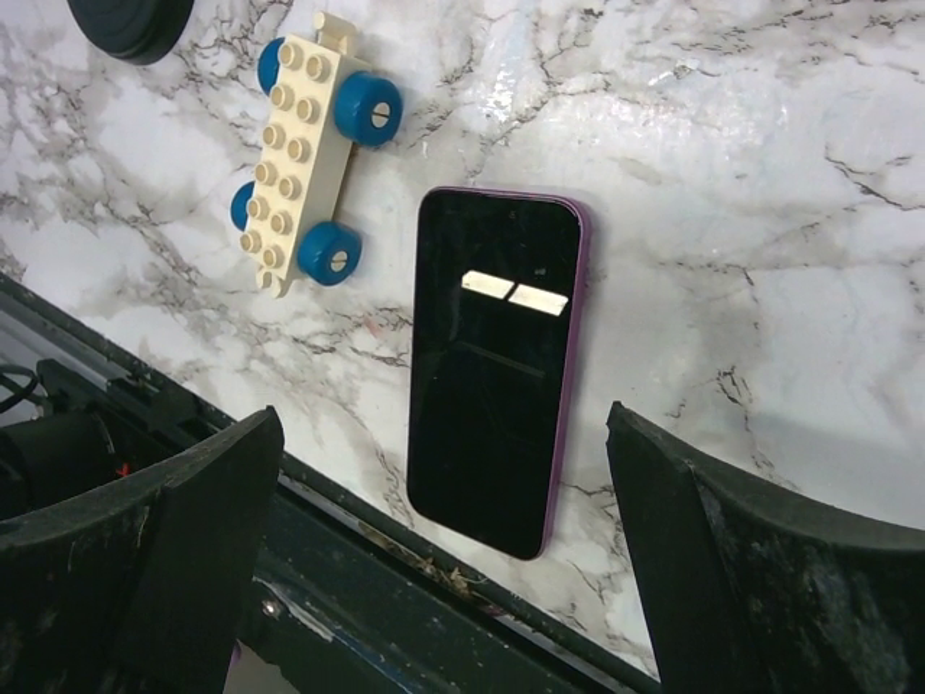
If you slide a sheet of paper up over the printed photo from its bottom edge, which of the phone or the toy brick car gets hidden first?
the phone

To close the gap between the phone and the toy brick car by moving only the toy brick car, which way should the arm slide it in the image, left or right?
right

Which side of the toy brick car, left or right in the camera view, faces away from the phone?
left

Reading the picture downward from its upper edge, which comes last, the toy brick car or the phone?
the phone

